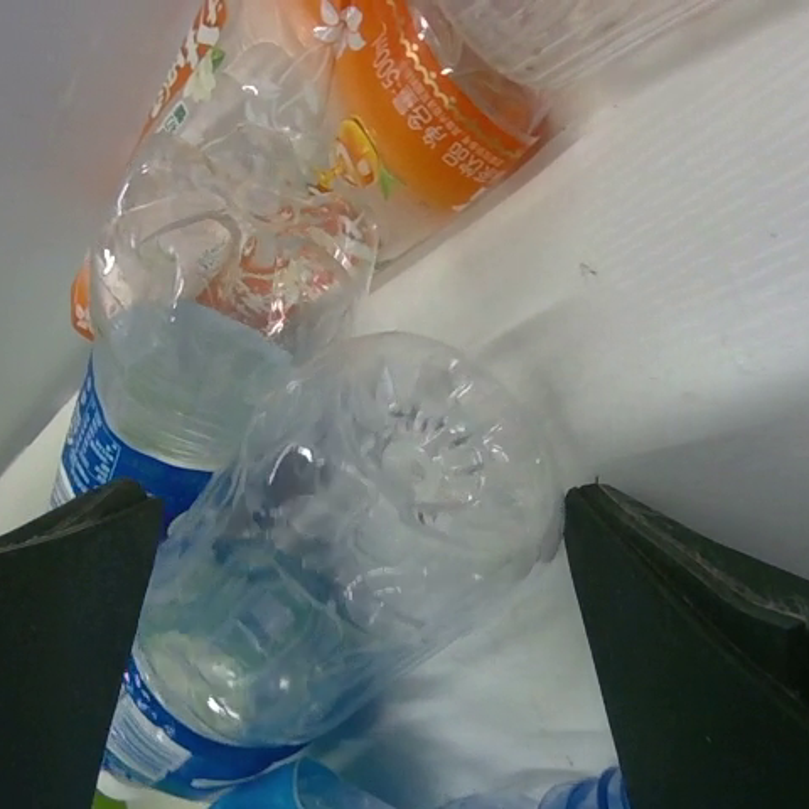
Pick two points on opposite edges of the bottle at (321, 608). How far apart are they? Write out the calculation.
Physical size ~ 6.3 cm
Endpoints: (223, 470), (379, 690)
Apparent size = sqrt((379 - 223)**2 + (690 - 470)**2) = 270 px
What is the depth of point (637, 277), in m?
0.14
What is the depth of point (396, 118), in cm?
15.0
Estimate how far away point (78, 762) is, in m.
0.11
